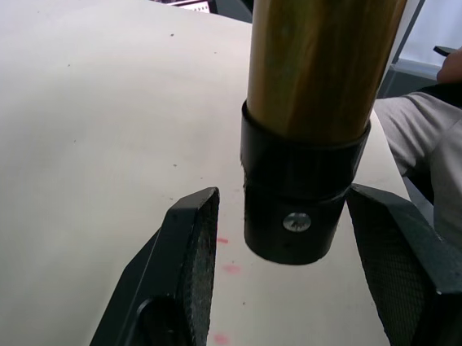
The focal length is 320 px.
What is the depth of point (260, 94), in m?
0.07
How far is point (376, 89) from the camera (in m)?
0.07
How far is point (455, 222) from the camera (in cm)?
71.9
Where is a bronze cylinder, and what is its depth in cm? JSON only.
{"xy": [326, 24], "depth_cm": 5.4}
